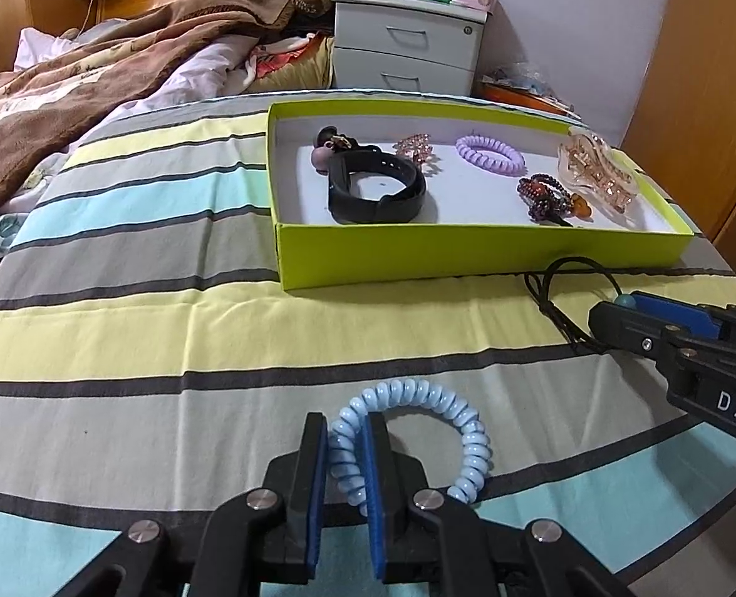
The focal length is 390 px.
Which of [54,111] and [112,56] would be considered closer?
[54,111]

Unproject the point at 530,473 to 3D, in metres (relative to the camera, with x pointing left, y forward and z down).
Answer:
(-0.060, 0.120, 0.062)

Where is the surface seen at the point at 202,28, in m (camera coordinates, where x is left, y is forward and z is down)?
(0.365, 0.671, -0.638)

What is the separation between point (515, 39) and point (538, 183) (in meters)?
1.28

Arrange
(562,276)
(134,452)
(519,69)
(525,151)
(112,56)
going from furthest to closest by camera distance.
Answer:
(519,69) > (112,56) > (525,151) > (562,276) > (134,452)

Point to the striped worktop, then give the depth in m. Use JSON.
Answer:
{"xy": [128, 333], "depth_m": 0.140}

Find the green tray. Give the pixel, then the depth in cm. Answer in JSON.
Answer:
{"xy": [473, 261], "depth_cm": 17.4}

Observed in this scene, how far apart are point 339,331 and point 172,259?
9.2 cm

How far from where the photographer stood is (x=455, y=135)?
281 mm

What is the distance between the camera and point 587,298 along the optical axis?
0.18 meters

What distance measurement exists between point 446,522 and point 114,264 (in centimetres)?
18.8

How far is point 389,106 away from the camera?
0.841ft

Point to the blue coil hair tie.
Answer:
(414, 433)

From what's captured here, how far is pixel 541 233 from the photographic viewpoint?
0.17 meters

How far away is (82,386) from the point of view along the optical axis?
121 mm

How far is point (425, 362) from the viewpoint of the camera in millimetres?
148

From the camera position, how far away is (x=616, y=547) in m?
0.10

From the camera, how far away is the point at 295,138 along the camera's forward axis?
0.26 metres

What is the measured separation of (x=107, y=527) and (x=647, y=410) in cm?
22.7

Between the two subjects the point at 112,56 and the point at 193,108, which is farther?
the point at 112,56
